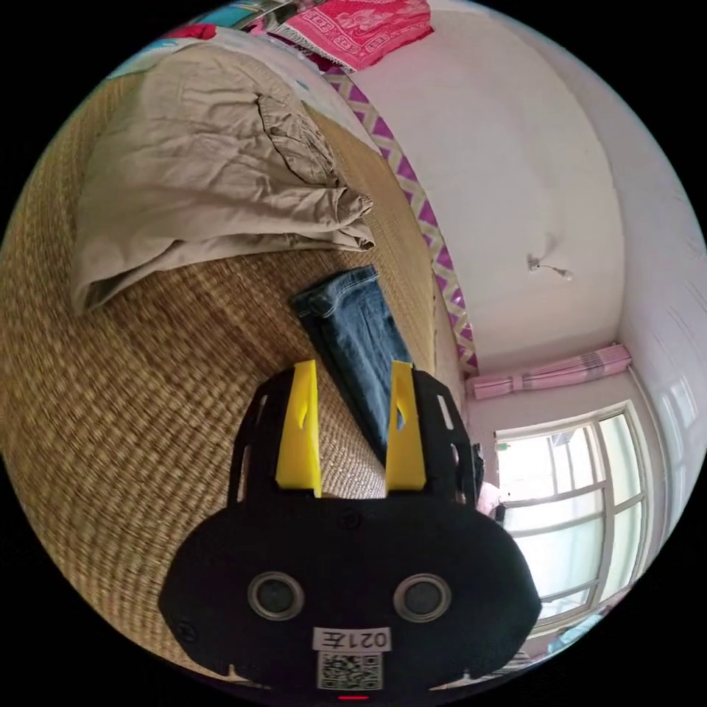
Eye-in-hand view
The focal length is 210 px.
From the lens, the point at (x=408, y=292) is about 72 cm away.
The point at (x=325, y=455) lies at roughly 23 cm from the camera.
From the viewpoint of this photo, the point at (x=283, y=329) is 22 cm away.
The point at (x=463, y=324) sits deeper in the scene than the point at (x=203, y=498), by 236 cm.
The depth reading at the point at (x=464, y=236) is 174 cm.
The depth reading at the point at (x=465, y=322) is 244 cm.
